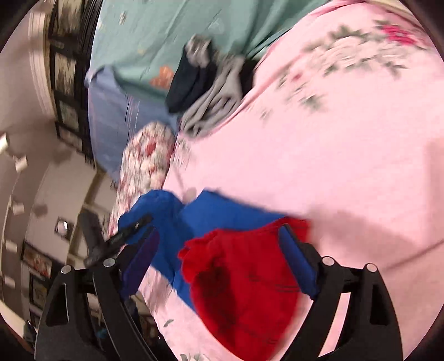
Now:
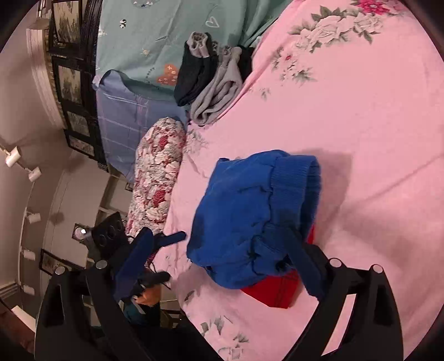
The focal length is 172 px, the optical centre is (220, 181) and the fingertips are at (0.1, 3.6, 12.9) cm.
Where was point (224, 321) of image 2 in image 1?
[204, 358]
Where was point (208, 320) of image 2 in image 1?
[187, 353]
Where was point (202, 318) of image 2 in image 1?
[181, 349]
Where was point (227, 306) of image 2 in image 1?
[207, 346]
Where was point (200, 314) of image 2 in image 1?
[179, 345]
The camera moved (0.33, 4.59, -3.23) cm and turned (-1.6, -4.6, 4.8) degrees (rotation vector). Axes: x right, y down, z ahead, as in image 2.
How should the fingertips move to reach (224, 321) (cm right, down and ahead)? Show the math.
Same point in image 1: (204, 358)
Lens distortion: too large to triangulate
Depth ≈ 17.4 cm
Right of the camera ≈ 0.7 cm
Down from the camera ≈ 18.8 cm
From the fingertips = (right, down, depth) - fingertips = (0.7, 18.8, 17.4) - (0.1, 3.6, 12.9) = (0.6, 15.2, 4.5) cm
Between the fingers? no
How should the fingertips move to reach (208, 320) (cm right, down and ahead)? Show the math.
Same point in image 1: (187, 353)
Lens distortion: too large to triangulate
Depth ≈ 19.7 cm
Right of the camera ≈ -1.8 cm
Down from the camera ≈ 21.3 cm
From the fingertips = (right, down, depth) - fingertips = (-1.8, 21.3, 19.7) - (0.1, 3.6, 12.9) = (-1.9, 17.7, 6.8) cm
Between the fingers? no
